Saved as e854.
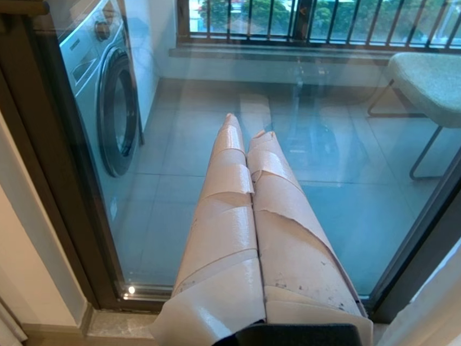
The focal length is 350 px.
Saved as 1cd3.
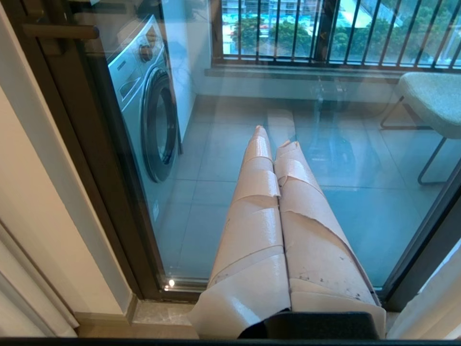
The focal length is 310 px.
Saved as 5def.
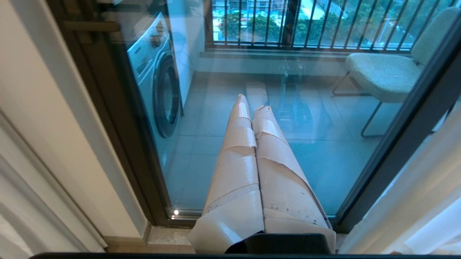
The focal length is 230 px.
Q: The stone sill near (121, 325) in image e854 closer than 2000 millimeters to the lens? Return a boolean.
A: true
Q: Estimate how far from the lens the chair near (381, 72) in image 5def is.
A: around 603 millimeters
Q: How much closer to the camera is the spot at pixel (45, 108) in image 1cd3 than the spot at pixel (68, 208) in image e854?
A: 180 millimeters
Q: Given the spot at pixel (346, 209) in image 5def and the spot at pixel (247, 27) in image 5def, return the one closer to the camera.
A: the spot at pixel (247, 27) in image 5def
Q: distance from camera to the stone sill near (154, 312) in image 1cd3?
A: around 1178 millimeters
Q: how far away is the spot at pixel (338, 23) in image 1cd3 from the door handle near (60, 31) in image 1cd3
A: around 456 millimeters
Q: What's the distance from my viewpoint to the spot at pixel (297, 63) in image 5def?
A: around 604 millimeters
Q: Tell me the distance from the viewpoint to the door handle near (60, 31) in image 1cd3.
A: around 496 millimeters
